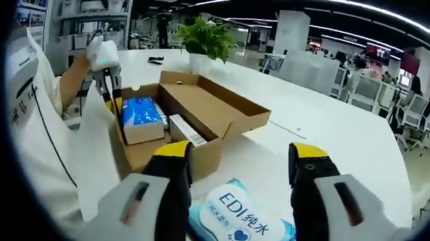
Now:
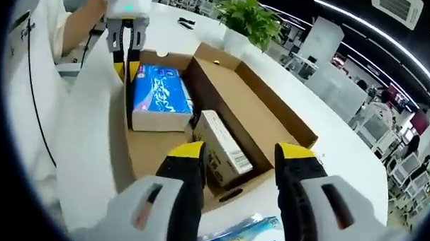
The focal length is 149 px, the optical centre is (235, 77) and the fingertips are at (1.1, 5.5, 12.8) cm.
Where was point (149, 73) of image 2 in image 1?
[130, 103]
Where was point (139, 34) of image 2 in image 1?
[116, 78]
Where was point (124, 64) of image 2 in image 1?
[112, 102]
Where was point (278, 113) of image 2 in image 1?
[236, 105]
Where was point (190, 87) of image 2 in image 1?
[163, 107]
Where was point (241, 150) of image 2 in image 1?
[198, 133]
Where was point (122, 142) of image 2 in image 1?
[123, 158]
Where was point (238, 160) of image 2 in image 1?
[195, 139]
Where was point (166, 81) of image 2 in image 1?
[143, 106]
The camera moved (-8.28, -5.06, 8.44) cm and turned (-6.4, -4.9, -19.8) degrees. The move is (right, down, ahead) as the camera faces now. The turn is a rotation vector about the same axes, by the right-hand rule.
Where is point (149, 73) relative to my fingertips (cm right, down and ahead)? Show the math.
Match in image 1: (130, 103)
Lens distortion: too large to triangulate
Depth: about 25.6 cm
Right of the camera: about -16.9 cm
Down from the camera: about -0.8 cm
Offset = (right, down, depth) - fingertips = (-16.9, -0.8, 25.6) - (1.1, 5.5, 12.8) = (-18.0, -6.3, 12.8) cm
Between the fingers? no
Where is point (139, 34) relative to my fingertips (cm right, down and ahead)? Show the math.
Match in image 1: (116, 78)
Lens distortion: too large to triangulate
Depth: about 22.3 cm
Right of the camera: about -17.6 cm
Down from the camera: about -7.7 cm
Offset = (right, down, depth) - fingertips = (-17.6, -7.7, 22.3) - (1.1, 5.5, 12.8) = (-18.7, -13.2, 9.5) cm
Between the fingers? no
